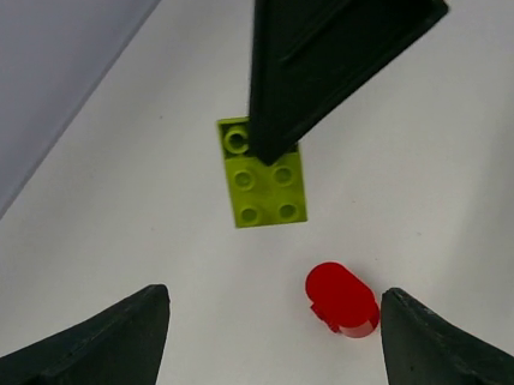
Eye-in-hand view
Input: Any idea how wide the rounded red lego at column 345, row 305 is? Use a full sentence.
Output: The physical width of the rounded red lego at column 345, row 305 comes out to 4.2 cm.
Input: How long would the rounded red lego at column 345, row 305 be if I held it up to a ruler? Use a full sentence.
Output: Along its longest axis, the rounded red lego at column 345, row 305 measures 6.7 cm.
Input: Which of these is closer to the viewer: the lime green lego at column 267, row 194 or the rounded red lego at column 345, row 305? Use a full sentence.
Output: Of the lime green lego at column 267, row 194 and the rounded red lego at column 345, row 305, nearest the camera position is the lime green lego.
Input: How long would a straight line from the lime green lego at column 267, row 194 to the rounded red lego at column 345, row 305 be? Use a full sentence.
Output: distance from the lime green lego at column 267, row 194 to the rounded red lego at column 345, row 305 is roughly 19.3 cm
